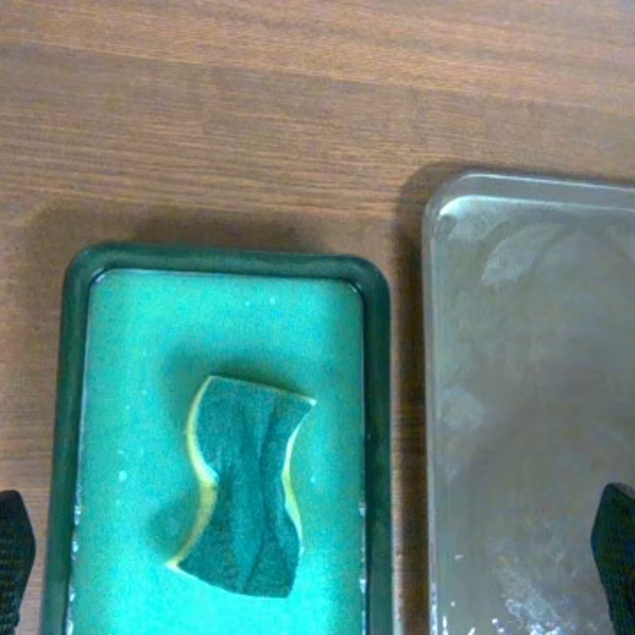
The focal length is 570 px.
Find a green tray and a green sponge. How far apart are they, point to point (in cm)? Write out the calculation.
Green tray: pixel (110, 256), depth ≈ 34.1 cm
Green sponge: pixel (239, 554), depth ≈ 31.7 cm
Difference in the image plane ≈ 18.6 cm
Depth difference = 34.1 - 31.7 = 2.4 cm
Straight-line distance = sqrt(difference in the image plane^2 + depth difference^2) = sqrt(18.6^2 + 2.4^2) = 18.8 cm
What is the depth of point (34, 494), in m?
0.331
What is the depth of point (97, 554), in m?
0.327
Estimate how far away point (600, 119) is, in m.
0.462
